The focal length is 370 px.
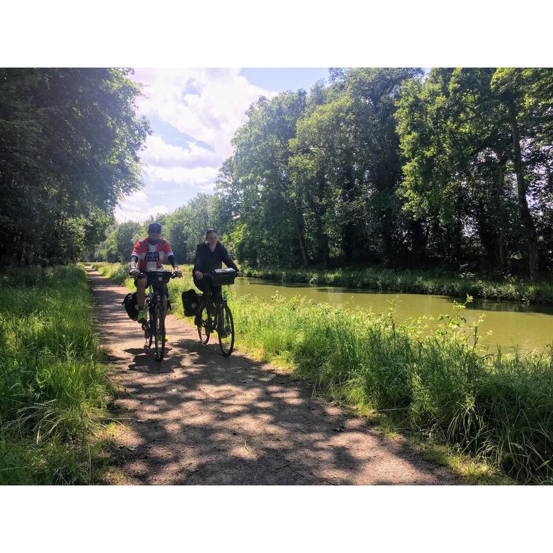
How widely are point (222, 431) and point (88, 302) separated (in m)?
10.2

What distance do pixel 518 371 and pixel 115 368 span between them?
4.94 metres

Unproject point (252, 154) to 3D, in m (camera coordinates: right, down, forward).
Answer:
(-2.42, -12.31, 37.50)

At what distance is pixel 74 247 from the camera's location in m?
34.4

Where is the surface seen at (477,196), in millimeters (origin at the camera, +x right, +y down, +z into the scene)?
(11842, -4742, 21952)

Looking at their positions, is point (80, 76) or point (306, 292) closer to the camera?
point (80, 76)

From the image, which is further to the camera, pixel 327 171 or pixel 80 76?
pixel 327 171

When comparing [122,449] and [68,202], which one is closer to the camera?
[122,449]

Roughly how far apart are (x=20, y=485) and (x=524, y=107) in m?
19.8

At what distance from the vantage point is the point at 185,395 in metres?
4.24

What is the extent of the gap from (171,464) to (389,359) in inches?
105

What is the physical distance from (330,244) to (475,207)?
13.6 meters

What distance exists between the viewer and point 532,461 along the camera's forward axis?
273cm

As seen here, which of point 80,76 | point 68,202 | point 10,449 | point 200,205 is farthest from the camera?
point 200,205

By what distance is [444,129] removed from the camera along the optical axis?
19.9 meters

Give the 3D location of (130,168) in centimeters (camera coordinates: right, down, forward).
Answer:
(-626, -465, 1599)

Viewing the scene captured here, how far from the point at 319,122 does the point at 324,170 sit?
3790 mm

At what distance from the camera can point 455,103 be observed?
18.9m

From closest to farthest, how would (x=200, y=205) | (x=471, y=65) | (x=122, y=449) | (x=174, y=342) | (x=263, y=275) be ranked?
1. (x=122, y=449)
2. (x=471, y=65)
3. (x=174, y=342)
4. (x=263, y=275)
5. (x=200, y=205)

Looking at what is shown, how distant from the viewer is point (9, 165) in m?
9.06

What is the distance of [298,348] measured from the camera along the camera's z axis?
5.65 m

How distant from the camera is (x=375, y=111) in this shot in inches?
1165

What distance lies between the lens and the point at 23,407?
10.1 ft
